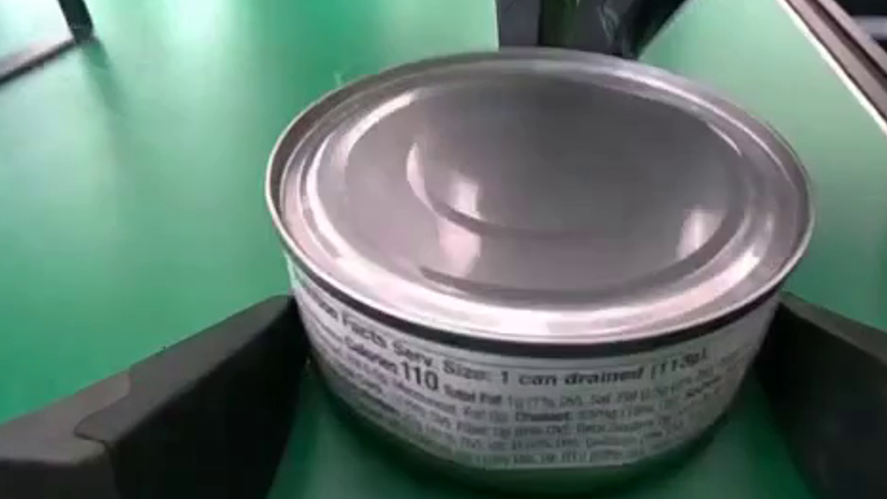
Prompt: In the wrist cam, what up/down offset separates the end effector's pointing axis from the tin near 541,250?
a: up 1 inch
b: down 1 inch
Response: a: up 1 inch

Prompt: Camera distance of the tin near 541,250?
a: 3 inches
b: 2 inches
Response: a: 3 inches

